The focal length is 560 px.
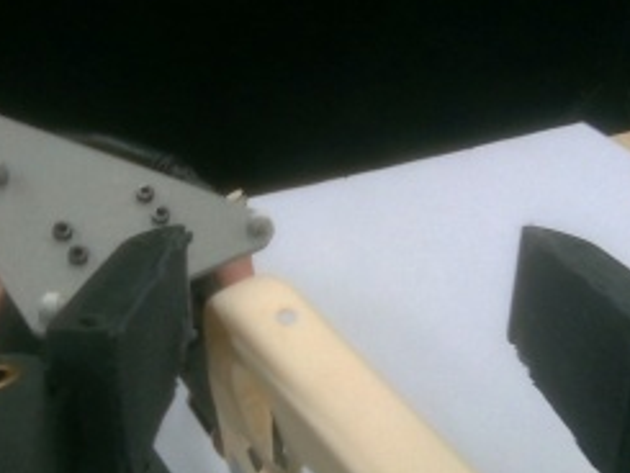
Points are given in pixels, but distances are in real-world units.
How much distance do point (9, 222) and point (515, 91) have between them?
4.051 feet

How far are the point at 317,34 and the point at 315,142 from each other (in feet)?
0.579

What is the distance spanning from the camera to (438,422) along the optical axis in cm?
30.2

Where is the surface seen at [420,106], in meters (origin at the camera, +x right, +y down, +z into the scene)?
(0.198, -0.245, 1.053)

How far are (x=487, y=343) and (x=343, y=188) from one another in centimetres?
20.4

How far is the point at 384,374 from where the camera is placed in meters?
0.332

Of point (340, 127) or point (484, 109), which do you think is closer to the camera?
point (340, 127)

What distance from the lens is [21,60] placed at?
0.652m

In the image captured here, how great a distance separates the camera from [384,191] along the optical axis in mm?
489

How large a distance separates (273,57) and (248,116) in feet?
0.314

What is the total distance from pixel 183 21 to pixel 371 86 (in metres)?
0.359

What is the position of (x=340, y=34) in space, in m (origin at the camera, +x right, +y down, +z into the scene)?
(0.041, -0.320, 0.881)

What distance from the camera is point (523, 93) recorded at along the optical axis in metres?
1.228

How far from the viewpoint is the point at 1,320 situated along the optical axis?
0.162m

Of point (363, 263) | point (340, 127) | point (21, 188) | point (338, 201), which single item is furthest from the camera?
point (340, 127)

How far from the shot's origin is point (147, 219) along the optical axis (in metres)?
0.134

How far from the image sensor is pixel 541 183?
47.7cm

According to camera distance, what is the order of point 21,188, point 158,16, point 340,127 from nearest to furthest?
1. point 21,188
2. point 158,16
3. point 340,127

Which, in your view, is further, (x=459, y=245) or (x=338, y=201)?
(x=338, y=201)

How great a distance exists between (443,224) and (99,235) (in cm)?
34.6

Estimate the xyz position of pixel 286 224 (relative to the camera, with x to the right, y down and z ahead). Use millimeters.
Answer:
(-23, -10, 460)

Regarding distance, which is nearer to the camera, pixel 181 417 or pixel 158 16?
pixel 181 417

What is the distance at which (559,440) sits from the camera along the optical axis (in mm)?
288
